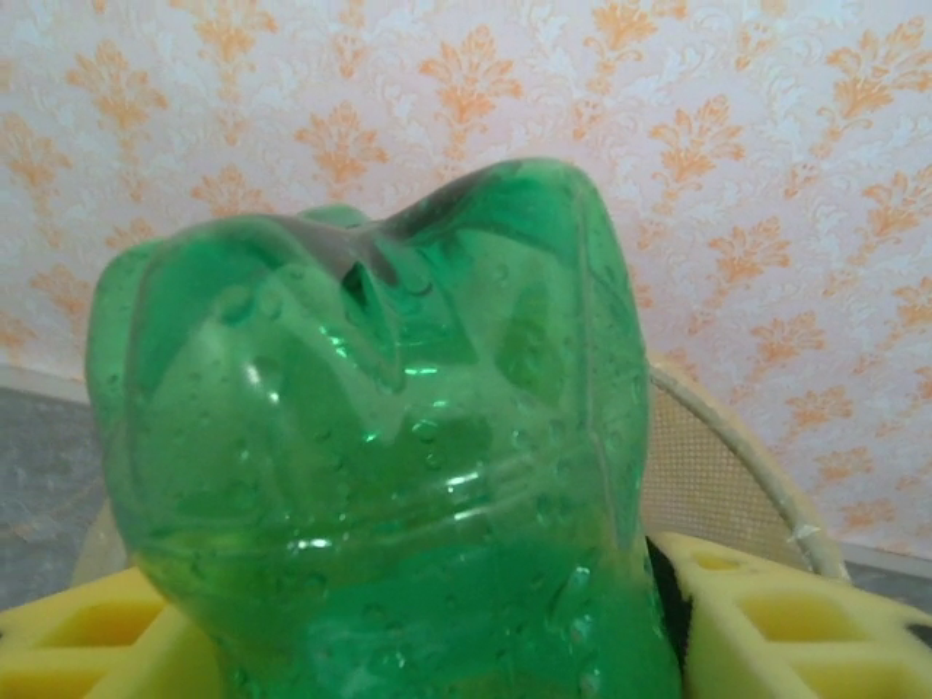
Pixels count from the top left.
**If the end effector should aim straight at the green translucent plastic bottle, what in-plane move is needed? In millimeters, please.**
9 to the left / 40 up

